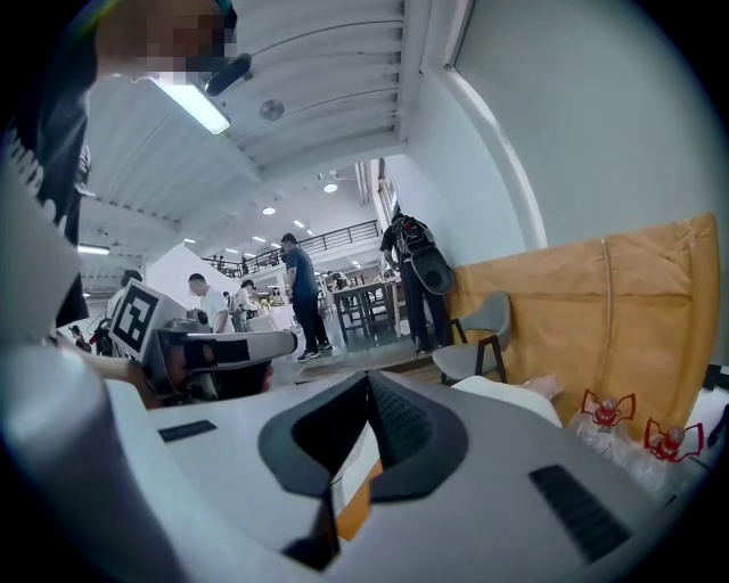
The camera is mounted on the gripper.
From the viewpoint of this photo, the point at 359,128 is 164cm away.
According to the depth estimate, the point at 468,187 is 105cm from the camera.
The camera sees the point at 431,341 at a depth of 184cm.
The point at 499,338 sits 75cm from the camera.
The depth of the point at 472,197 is 105cm.
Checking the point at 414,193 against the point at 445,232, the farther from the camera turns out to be the point at 414,193.
